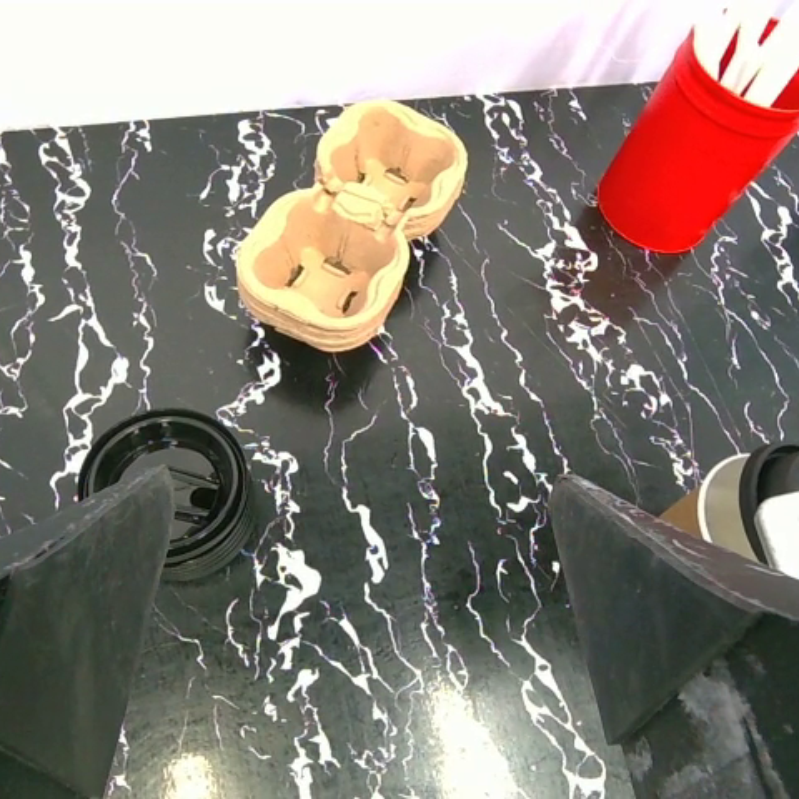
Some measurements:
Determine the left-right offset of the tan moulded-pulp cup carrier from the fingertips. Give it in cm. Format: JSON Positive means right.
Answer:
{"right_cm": -3.6}
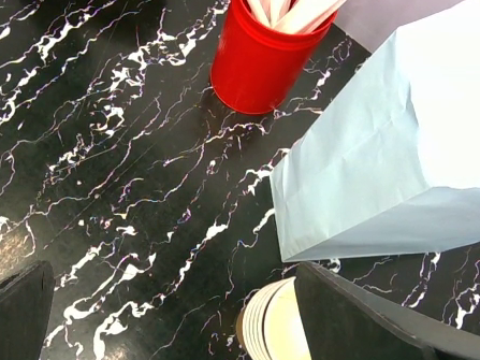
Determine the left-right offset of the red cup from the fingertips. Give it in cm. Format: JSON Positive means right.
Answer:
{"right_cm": 8.8}
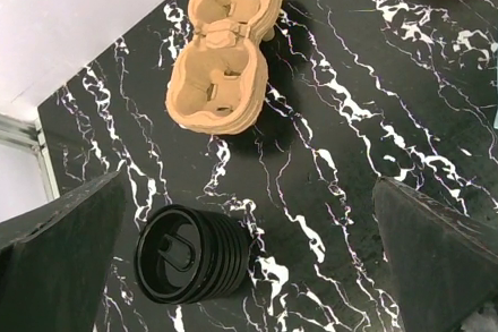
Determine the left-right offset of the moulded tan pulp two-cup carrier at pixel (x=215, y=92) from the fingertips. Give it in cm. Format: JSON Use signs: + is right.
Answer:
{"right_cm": -4.5}
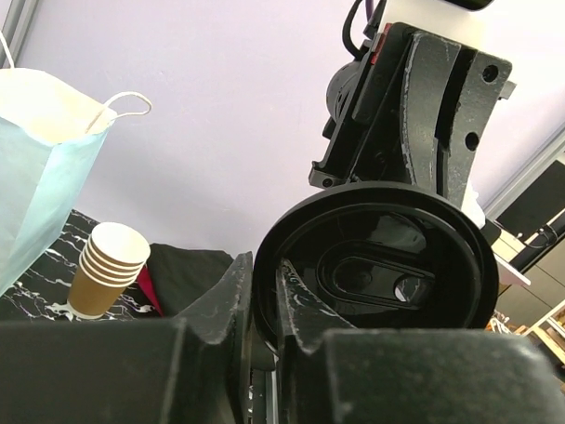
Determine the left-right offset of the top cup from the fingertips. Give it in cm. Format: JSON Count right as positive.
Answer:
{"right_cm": -22.3}
